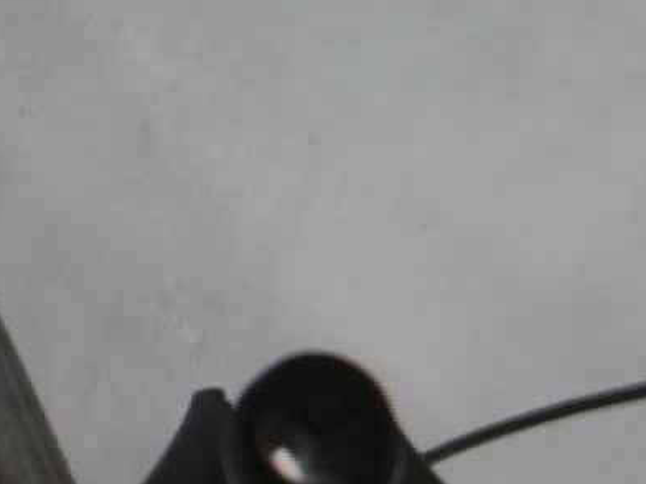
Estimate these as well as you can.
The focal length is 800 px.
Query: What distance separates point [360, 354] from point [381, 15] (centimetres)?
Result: 9.5 cm
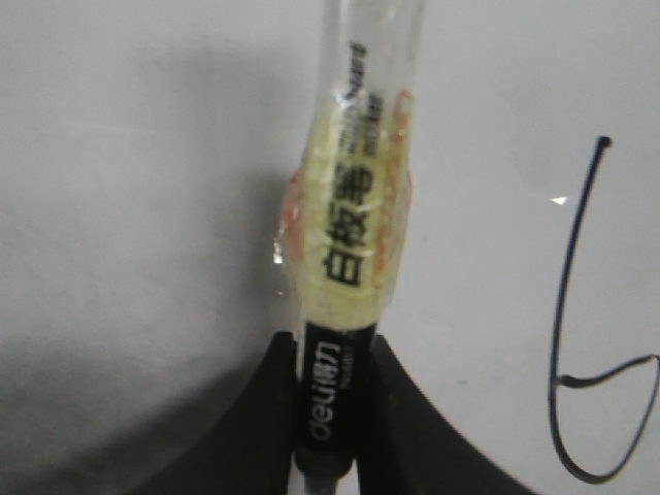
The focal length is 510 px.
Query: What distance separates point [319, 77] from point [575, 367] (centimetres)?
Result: 12.8 cm
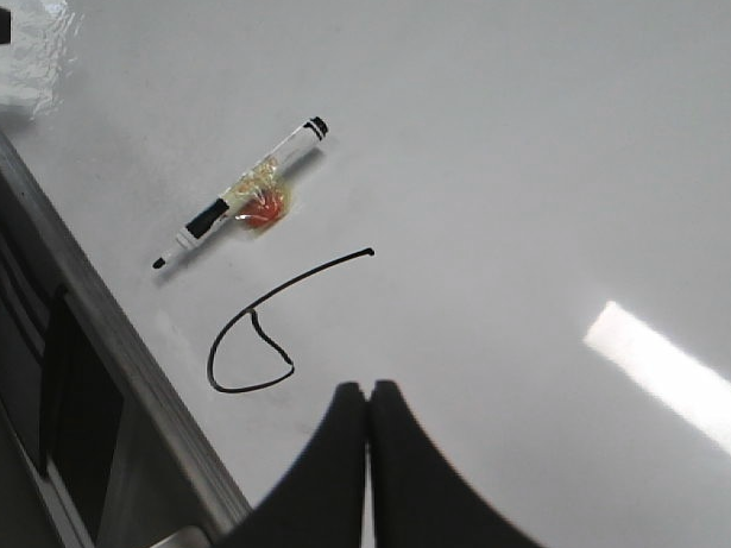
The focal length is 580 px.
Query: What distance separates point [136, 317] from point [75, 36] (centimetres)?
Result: 29.2 cm
